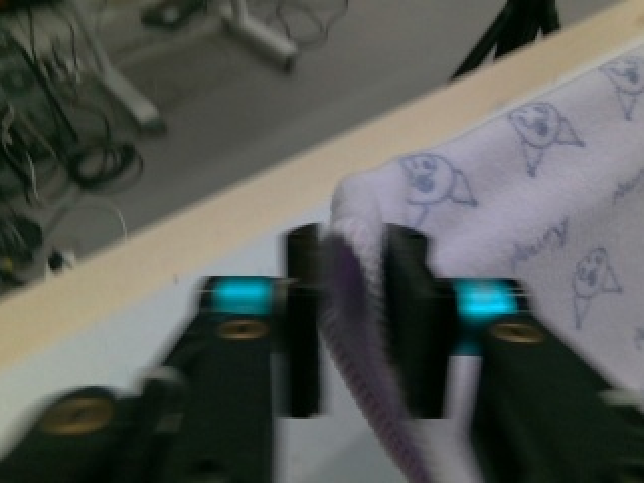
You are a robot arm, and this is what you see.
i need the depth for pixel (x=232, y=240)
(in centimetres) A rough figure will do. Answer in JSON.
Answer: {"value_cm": 33}
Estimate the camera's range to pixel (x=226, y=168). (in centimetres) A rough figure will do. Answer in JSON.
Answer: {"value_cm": 133}
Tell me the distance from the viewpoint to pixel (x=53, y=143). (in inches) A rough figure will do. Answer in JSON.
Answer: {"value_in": 55}
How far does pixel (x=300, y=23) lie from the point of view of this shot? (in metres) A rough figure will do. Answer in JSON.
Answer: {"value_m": 1.86}
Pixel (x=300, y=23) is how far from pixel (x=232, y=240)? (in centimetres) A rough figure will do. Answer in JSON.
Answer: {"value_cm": 179}
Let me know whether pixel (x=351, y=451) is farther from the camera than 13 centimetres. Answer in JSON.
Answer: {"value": true}
